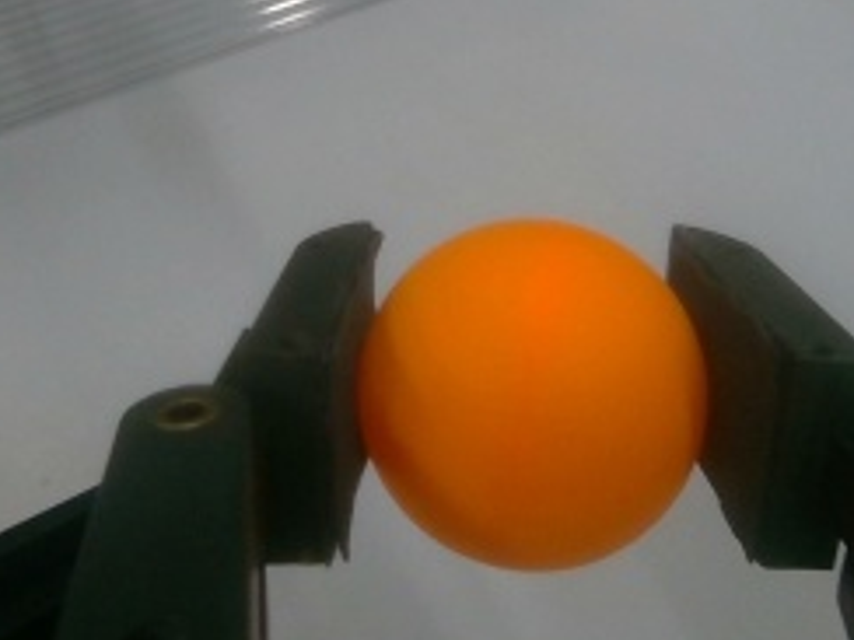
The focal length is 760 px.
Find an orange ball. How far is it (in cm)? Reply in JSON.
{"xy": [530, 361], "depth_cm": 7.3}
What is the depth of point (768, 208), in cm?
25.2
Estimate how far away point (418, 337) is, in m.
0.080
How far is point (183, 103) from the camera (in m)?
0.286
